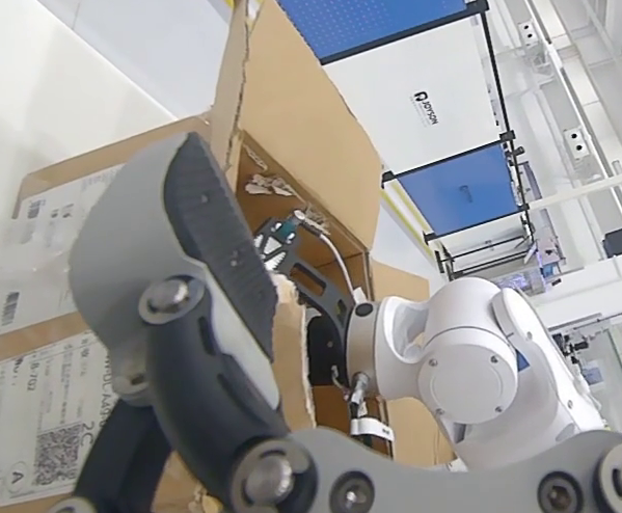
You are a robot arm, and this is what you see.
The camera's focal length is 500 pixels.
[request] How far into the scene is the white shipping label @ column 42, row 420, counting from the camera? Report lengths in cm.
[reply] about 35 cm
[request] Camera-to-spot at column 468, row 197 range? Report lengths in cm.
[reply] about 408 cm
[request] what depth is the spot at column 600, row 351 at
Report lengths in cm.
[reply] about 601 cm
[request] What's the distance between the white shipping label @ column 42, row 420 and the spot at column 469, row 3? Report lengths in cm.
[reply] about 257 cm
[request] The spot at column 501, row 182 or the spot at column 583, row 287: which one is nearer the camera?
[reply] the spot at column 501, row 182
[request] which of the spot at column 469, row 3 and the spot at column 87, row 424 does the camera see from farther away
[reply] the spot at column 469, row 3
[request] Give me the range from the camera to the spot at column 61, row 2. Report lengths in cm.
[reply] about 139 cm
